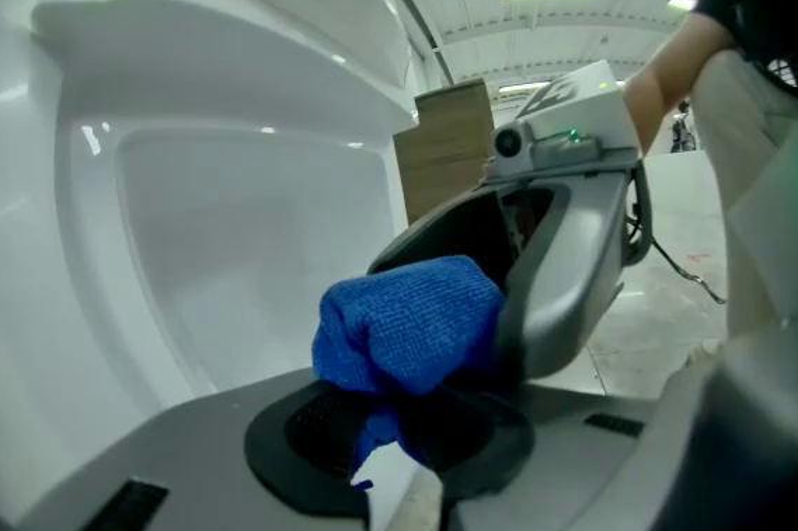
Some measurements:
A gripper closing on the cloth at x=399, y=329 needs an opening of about 4 cm.
